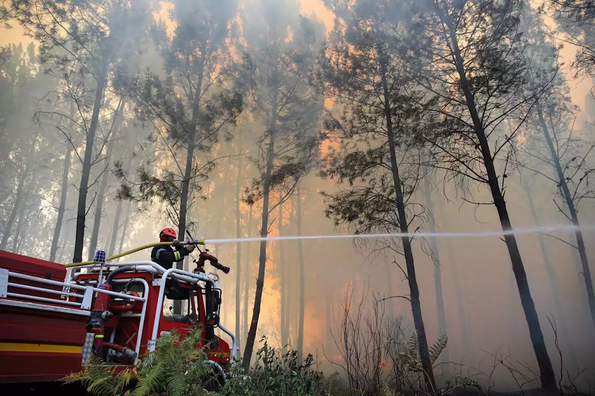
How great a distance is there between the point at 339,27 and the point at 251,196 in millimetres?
6232

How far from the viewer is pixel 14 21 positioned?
30.8 feet

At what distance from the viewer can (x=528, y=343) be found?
12609mm

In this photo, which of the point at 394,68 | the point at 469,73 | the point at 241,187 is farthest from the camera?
the point at 241,187

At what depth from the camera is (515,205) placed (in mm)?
19344

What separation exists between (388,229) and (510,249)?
113 inches

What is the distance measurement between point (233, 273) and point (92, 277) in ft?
79.1

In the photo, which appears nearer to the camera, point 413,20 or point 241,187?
point 413,20

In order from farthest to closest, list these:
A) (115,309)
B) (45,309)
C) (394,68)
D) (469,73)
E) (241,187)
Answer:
(241,187), (394,68), (469,73), (115,309), (45,309)

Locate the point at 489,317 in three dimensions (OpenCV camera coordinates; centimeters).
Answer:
(898, 560, 1648)

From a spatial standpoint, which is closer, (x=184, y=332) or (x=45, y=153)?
(x=184, y=332)

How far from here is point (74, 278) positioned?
16.6 ft

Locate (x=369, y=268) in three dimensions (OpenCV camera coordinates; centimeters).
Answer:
(388, 377, 1894)

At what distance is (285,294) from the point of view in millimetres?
24844

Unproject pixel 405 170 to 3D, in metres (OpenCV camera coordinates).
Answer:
(3.13, -0.80, 10.23)

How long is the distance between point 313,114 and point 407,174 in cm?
450

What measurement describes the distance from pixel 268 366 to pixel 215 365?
68 cm

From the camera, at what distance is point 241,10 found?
1295 centimetres

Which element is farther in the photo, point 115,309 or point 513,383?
point 513,383

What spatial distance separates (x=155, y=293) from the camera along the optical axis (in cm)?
435

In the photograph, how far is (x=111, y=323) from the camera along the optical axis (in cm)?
424

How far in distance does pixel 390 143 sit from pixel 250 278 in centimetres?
2124

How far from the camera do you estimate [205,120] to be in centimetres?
1144
